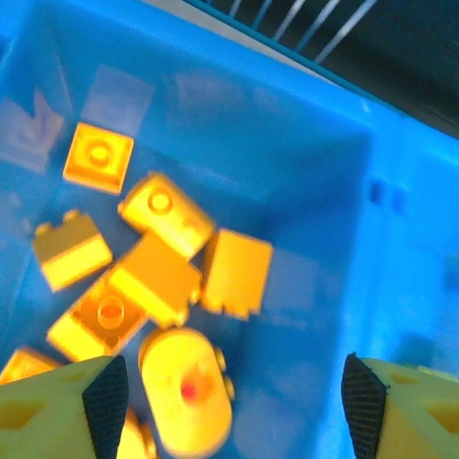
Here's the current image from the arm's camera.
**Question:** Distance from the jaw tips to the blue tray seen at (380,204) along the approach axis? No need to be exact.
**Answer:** Roughly 7 cm.

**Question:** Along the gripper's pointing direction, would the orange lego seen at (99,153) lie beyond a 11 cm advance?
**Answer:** Yes.

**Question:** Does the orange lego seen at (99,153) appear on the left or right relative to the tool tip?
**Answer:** Left.

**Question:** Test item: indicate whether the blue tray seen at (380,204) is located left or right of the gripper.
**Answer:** Right.

